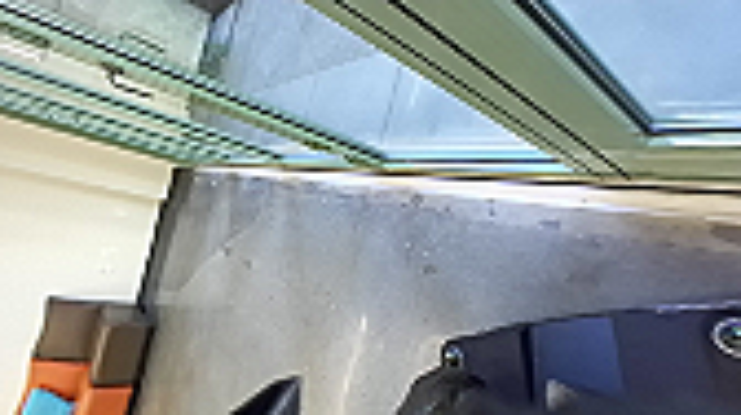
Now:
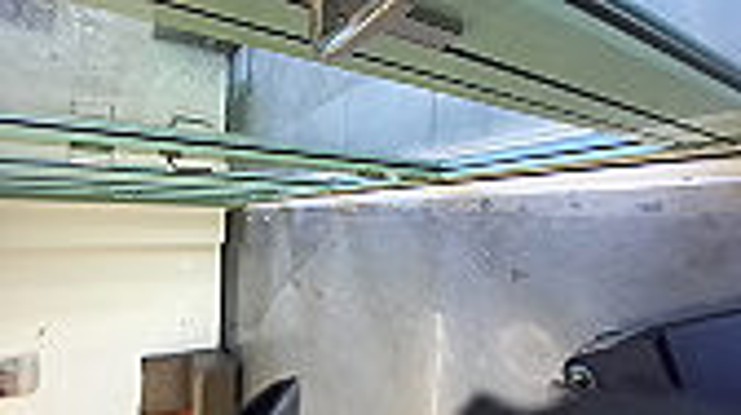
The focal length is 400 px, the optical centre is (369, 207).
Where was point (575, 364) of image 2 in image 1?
[452, 345]
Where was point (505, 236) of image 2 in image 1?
[427, 231]
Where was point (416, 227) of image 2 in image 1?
[351, 212]
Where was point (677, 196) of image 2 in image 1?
[574, 217]
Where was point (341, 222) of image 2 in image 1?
[283, 197]
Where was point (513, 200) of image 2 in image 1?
[441, 200]
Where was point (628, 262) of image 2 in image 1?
[523, 270]
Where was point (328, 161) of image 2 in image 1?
[274, 120]
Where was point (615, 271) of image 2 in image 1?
[510, 276]
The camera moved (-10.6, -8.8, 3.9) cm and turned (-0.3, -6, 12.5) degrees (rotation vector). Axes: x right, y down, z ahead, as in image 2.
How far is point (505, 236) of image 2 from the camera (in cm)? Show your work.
In image 1: (427, 231)
Lens distortion: small
With the camera's turn undone = (427, 231) rotated by (0.3, 6, -12.5) degrees = (474, 211)
Shift in x = 474 - 505 = -31 px
Pixels from centre = 474 - 369 = 105 px
Depth = (focal length * move right - pixels from centre * move ahead) / shift = (400 * (-10.6) - 105 * 3.9) / (-31) = (-4240 - 409.5) / (-31) = -4649.5 / (-31) = 150.0 cm
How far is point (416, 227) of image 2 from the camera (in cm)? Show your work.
In image 1: (351, 212)
Lens distortion: small
With the camera's turn undone = (351, 212) rotated by (0.3, 6, -12.5) degrees = (394, 209)
Shift in x = 394 - 416 = -22 px
Pixels from centre = 394 - 369 = 25 px
Depth = (focal length * move right - pixels from centre * move ahead) / shift = (400 * (-10.6) - 25 * 3.9) / (-22) = (-4240 - 97.5) / (-22) = -4337.5 / (-22) = 197.2 cm
